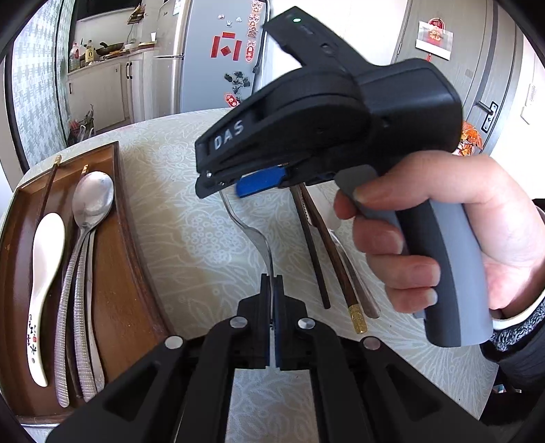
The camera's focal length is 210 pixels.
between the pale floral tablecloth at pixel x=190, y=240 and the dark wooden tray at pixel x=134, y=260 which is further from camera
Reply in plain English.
The pale floral tablecloth, I'd say.
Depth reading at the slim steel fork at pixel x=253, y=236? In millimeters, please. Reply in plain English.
The camera is 175 millimeters from the slim steel fork at pixel x=253, y=236.
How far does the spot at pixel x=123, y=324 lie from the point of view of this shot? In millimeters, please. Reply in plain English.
Roughly 95 millimeters from the viewpoint.
